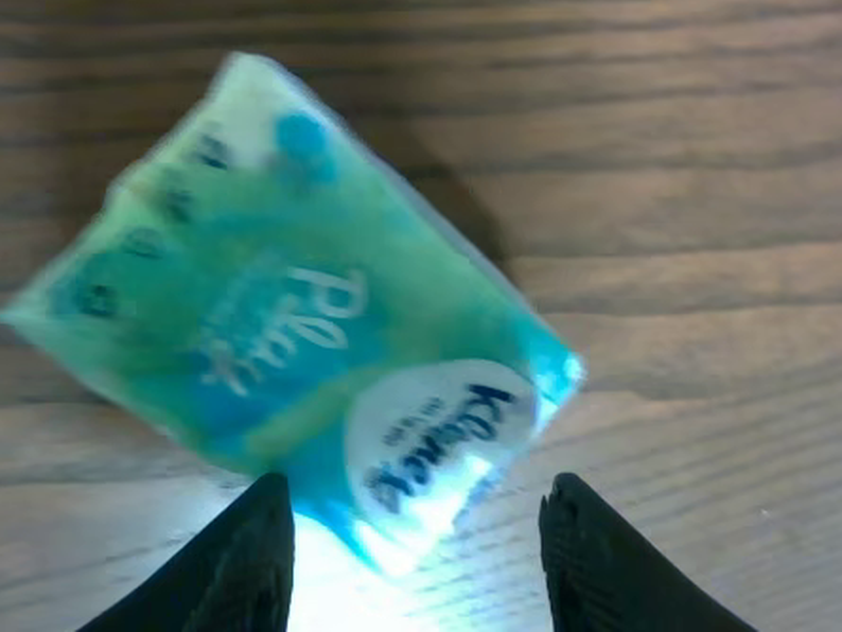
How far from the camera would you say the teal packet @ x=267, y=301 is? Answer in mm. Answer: ~87 mm.
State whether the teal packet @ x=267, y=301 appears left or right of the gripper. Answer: Left.
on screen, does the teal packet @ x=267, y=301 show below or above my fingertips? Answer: Above.
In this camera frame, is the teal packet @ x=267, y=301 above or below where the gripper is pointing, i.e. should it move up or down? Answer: Up.
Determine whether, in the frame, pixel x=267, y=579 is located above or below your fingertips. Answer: Below.
